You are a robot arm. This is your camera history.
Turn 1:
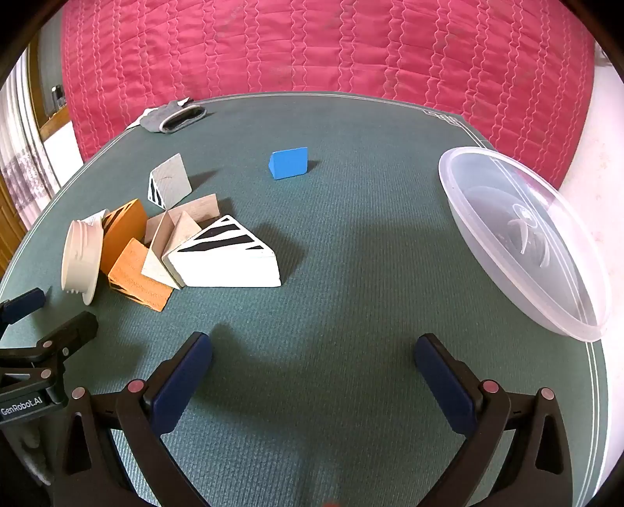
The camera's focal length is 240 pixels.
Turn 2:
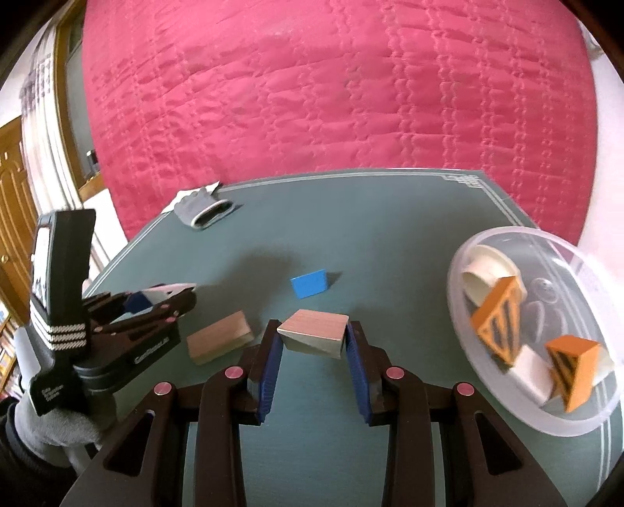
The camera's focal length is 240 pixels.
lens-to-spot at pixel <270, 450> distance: 12 centimetres
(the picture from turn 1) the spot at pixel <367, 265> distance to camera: 14 centimetres
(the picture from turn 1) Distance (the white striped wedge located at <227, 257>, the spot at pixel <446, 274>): 13 centimetres
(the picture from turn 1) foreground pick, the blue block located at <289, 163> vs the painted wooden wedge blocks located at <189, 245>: the painted wooden wedge blocks
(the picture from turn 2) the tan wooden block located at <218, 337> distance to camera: 19 centimetres
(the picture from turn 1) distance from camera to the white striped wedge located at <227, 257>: 11 centimetres
